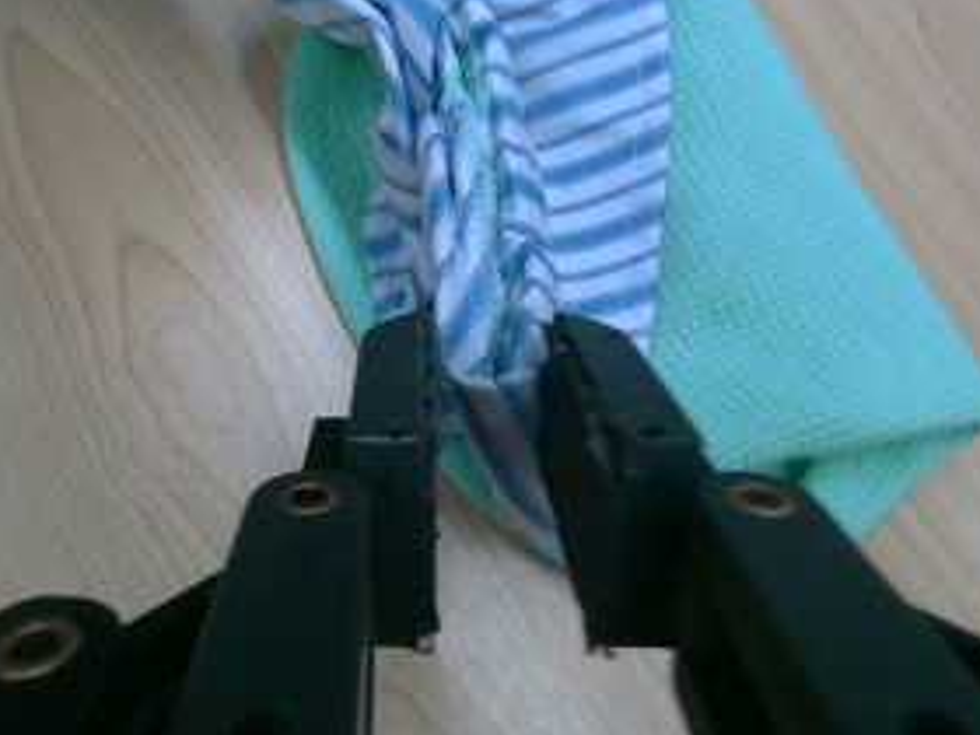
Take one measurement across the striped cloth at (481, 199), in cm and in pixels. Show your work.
Real span ≈ 6.9 cm
Edge pixels: (369, 244), (668, 125)
Apparent span = √((668 - 369)² + (244 - 125)²) = 322 px
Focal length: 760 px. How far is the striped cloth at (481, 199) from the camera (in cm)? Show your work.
Distance from the camera = focal length × real span / apparent span = 760 × 6.9 / 322 = 16.3 cm
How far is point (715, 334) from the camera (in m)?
0.159
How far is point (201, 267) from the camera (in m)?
0.156
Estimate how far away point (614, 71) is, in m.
0.163
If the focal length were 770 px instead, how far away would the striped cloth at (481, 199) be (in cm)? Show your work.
Distance from the camera = focal length × real span / apparent span = 770 × 6.9 / 322 = 16.5 cm
